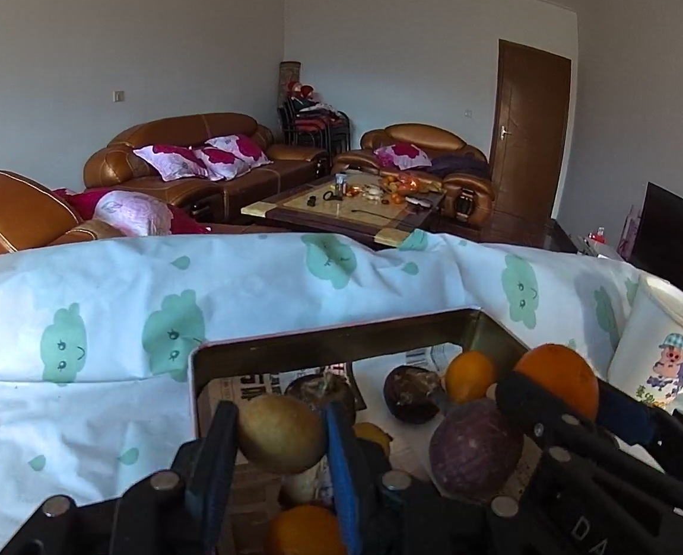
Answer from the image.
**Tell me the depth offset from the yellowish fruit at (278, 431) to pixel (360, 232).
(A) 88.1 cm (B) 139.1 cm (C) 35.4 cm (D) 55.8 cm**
(B) 139.1 cm

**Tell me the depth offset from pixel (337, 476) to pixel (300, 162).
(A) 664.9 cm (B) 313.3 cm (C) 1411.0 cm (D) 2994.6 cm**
(B) 313.3 cm

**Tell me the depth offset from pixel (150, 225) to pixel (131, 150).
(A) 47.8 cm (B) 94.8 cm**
(B) 94.8 cm

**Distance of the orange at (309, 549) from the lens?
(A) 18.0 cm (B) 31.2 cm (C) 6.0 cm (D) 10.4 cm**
(D) 10.4 cm

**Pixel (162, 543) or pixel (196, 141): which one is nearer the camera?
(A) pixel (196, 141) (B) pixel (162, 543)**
(B) pixel (162, 543)

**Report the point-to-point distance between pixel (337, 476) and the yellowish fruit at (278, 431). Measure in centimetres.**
2.3 cm.

